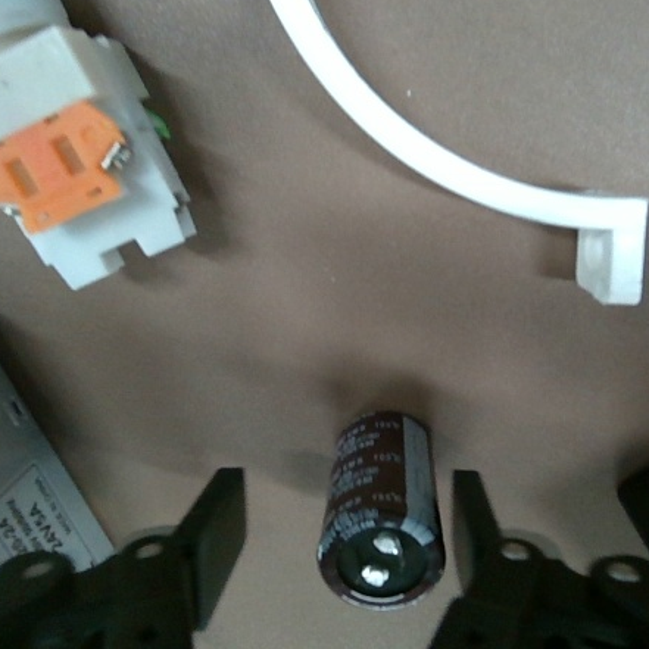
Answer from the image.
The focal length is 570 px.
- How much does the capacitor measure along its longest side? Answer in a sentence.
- The physical length of the capacitor comes to roughly 5.0 cm.
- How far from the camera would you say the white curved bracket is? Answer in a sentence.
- The picture puts the white curved bracket at a depth of 12.0 cm.
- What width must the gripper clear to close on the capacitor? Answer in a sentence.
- To fit around the capacitor, the fingers should spread 2.7 cm.
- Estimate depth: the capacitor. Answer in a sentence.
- In camera coordinates, the capacitor has a depth of 12.9 cm.
